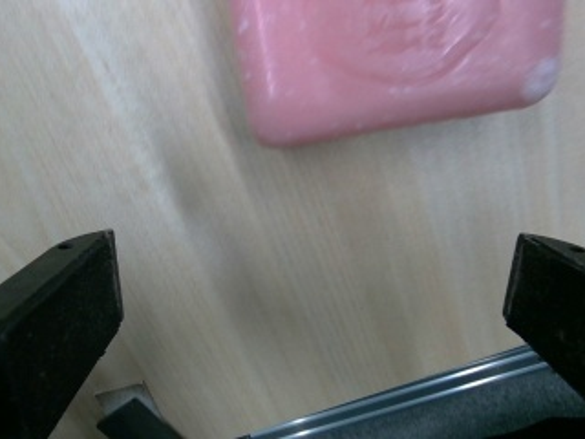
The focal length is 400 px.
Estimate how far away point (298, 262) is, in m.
0.139
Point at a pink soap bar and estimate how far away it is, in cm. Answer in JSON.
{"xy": [357, 66], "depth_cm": 9.1}
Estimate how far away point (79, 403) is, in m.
0.158
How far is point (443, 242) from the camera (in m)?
0.137
